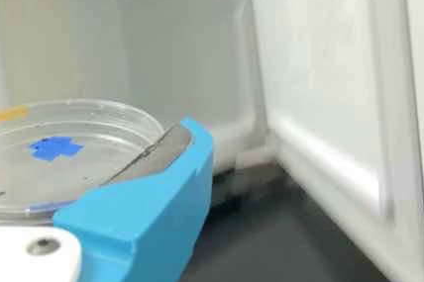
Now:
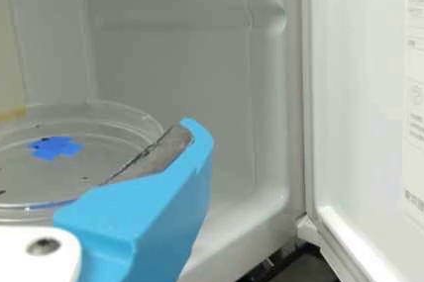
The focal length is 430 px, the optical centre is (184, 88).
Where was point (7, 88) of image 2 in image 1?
[67, 77]
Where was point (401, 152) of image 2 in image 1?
[290, 57]
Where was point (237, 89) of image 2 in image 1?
[220, 57]
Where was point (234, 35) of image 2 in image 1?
[216, 21]
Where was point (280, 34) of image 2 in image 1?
[241, 16]
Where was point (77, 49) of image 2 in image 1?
[115, 51]
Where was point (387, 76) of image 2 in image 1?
[281, 18]
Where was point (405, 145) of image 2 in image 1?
[290, 52]
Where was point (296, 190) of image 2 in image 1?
[261, 120]
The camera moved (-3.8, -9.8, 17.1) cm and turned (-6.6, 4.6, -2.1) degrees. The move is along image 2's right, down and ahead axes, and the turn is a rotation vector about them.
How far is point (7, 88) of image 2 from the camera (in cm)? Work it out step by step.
Same point in image 1: (67, 77)
Lens distortion: small
With the camera's turn undone = (67, 77) rotated by (6.6, -4.6, 2.1) degrees = (29, 21)
Parallax in y = 21 − 88 = -67 px
Pixels from centre = 21 − 88 = -67 px
Depth = (focal length × move down − pixels from centre × move ahead) / parallax = (430 × (-9.8) − (-67) × 17.1) / (-67) = (-4214 − (-1145.7)) / (-67) = -3068.3 / (-67) = 45.8 cm
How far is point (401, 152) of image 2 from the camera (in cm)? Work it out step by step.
Same point in image 1: (290, 57)
Lens distortion: small
With the camera's turn undone = (290, 57) rotated by (6.6, -4.6, 2.1) degrees = (257, 11)
Parallax in x = 257 − 401 = -144 px
Pixels from centre = 257 − 184 = 73 px
Depth = (focal length × move right − pixels from centre × move ahead) / parallax = (430 × (-3.8) − 73 × 17.1) / (-144) = (-1634 − 1248.3) / (-144) = -2882.3 / (-144) = 20.0 cm
